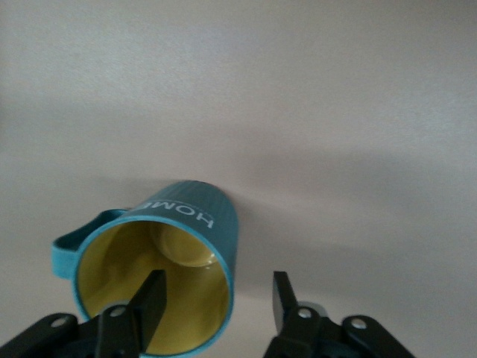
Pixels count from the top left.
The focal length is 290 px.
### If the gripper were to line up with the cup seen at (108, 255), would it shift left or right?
The cup seen at (108, 255) lies to the gripper's left.

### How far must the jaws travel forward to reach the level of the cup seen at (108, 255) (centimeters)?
Along where the gripper points, the separation between its tips and the cup seen at (108, 255) is 0.8 centimeters.

